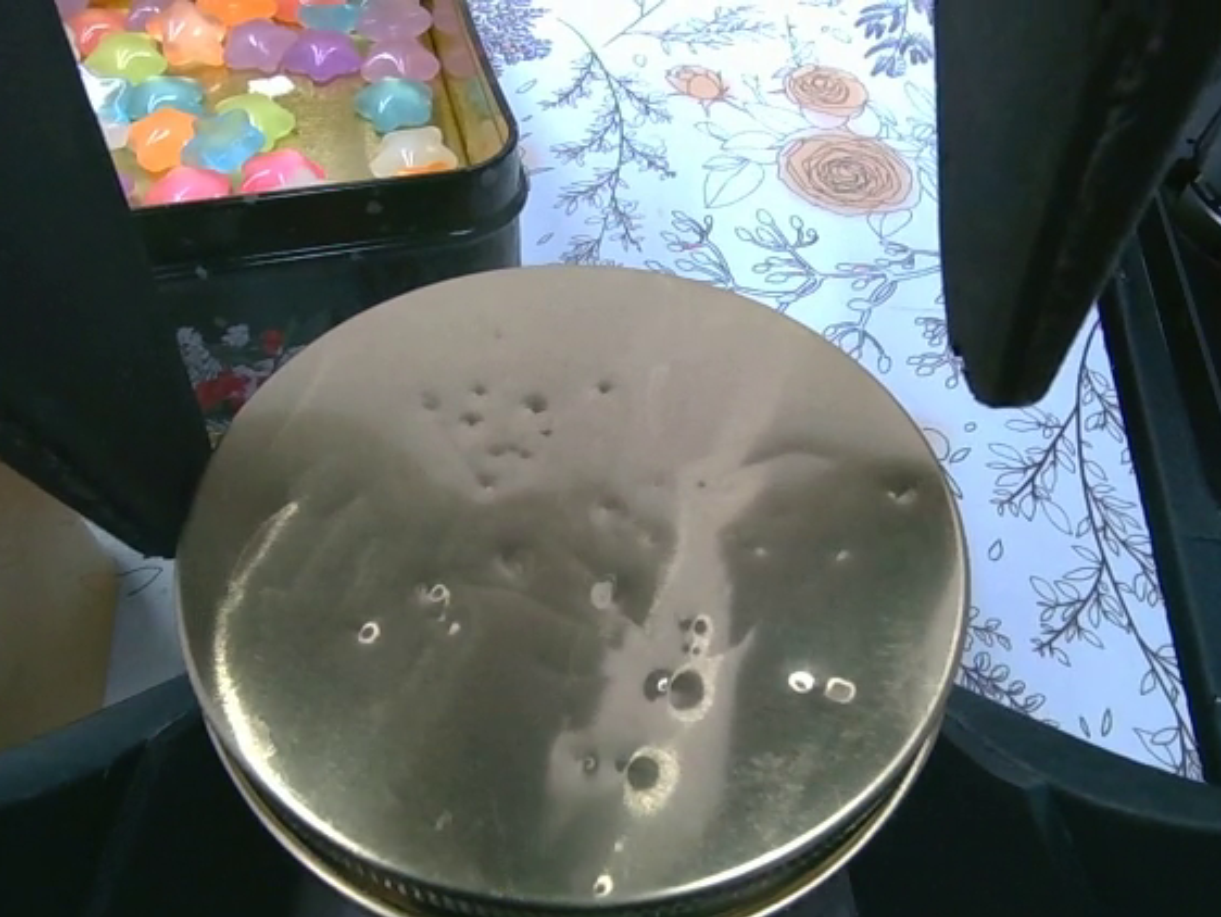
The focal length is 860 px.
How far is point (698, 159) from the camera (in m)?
0.238
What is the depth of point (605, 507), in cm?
8.9
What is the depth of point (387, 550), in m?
0.085
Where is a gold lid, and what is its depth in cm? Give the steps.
Pixel: (570, 566)
Edge pixels: (184, 636), (966, 572)
Size in the image = sqrt((966 - 184)^2 + (636 - 572)^2) = 785 px
Actual size ≈ 7.7 cm
Depth = focal length * actual size / size in the image = 860 * 7.7 / 785 = 8.4 cm
